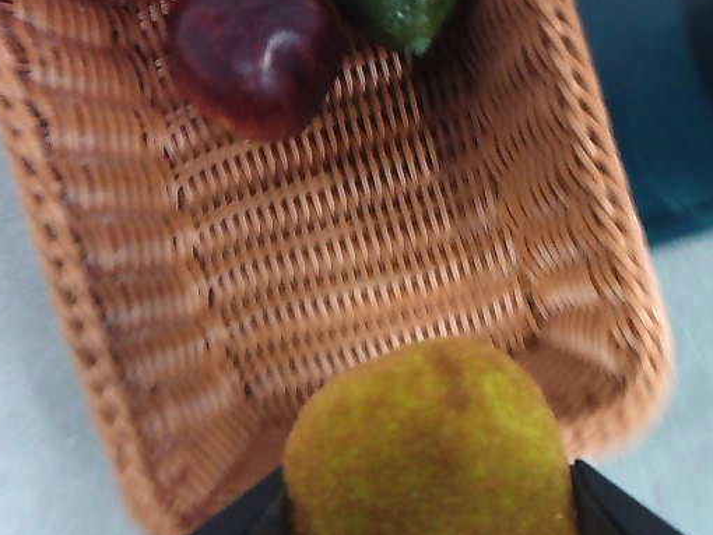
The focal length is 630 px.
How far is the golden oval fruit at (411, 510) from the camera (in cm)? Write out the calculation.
True span ≈ 4.8 cm
Edges: (293, 524), (570, 493)
Apparent span = sqrt((570 - 293)^2 + (524 - 493)^2) = 279 px
Distance from the camera = focal length * true span / apparent span = 630 * 4.8 / 279 = 10.8 cm
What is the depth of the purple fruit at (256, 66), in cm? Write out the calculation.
True span ≈ 5.7 cm
Edges: (174, 66), (339, 66)
Apparent span = 339 - 174 = 165 px
Distance from the camera = focal length * true span / apparent span = 630 * 5.7 / 165 = 21.8 cm
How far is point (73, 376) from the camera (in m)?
0.28
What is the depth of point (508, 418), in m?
0.11
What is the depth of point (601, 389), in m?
0.23
